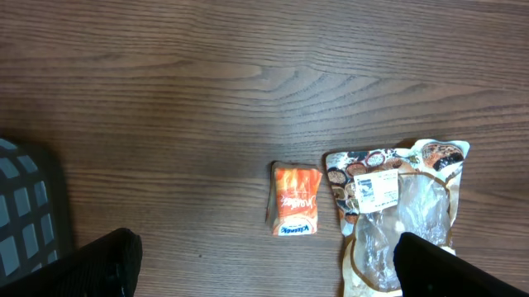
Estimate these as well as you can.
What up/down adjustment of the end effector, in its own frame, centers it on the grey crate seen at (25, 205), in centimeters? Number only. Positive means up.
-7.1
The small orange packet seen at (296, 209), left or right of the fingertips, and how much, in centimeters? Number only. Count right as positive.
+3.2
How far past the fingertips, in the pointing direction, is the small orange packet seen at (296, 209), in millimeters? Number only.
151
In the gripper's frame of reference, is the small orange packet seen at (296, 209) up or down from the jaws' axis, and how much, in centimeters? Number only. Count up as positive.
-10.6
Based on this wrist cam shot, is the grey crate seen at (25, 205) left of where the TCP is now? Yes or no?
yes
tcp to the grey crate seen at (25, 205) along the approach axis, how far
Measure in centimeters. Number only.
11.1
